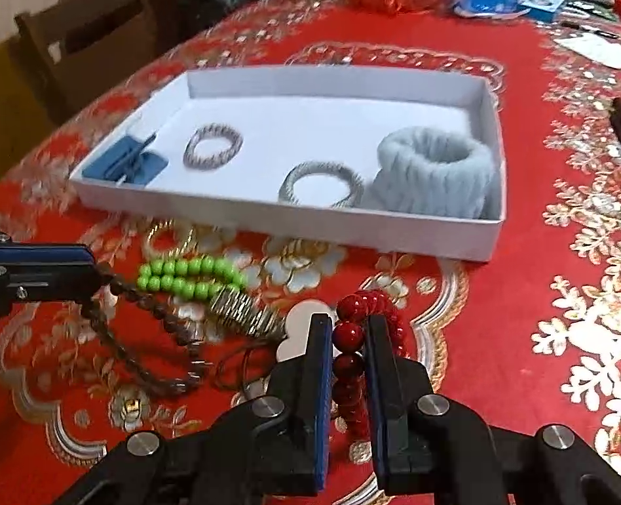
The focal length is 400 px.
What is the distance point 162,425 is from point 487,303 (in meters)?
0.19

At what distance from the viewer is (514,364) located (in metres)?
0.18

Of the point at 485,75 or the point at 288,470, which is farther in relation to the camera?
the point at 485,75

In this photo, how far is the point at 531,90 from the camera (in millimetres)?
381

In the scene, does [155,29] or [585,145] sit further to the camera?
[155,29]

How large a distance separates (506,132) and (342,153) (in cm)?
15.5

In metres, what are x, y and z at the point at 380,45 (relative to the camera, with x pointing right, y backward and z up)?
(0.095, -0.505, 0.287)

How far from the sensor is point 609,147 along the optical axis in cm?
29.6

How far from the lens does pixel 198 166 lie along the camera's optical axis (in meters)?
0.34

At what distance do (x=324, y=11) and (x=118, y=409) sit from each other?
74.2 centimetres

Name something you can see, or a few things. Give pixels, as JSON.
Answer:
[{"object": "brown bead string", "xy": [137, 348]}, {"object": "glossy red bead bracelet", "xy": [356, 348]}]

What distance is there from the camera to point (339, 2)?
2.375 feet

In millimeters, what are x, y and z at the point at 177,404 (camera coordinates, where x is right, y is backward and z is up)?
(-70, -194, -80)

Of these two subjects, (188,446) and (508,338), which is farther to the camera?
(508,338)

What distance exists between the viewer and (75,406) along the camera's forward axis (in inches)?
7.70

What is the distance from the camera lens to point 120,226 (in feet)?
0.98

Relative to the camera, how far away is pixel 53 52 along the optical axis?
0.77m

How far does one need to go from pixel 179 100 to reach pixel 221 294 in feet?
1.00
